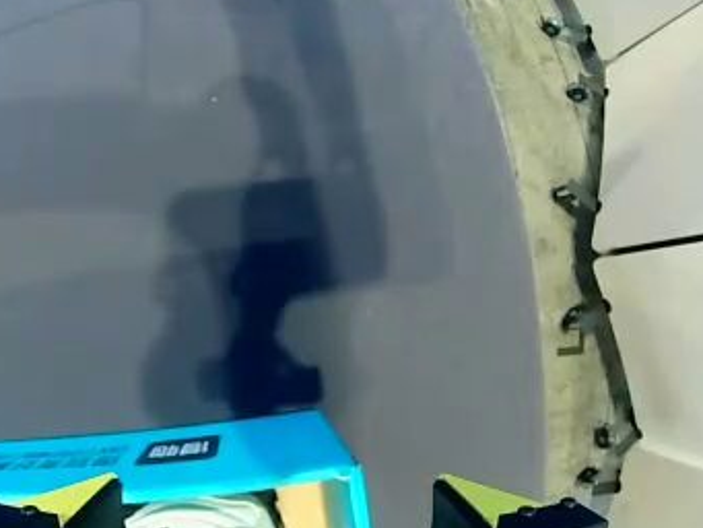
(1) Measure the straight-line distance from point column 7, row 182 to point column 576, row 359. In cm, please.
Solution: 155.1cm
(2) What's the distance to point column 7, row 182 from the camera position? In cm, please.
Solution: 31.4cm
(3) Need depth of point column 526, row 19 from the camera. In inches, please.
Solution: 57.9in
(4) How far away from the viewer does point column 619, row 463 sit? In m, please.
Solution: 1.270m
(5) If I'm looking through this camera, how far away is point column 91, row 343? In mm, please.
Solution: 318mm
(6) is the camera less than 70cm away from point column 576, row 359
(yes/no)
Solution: No
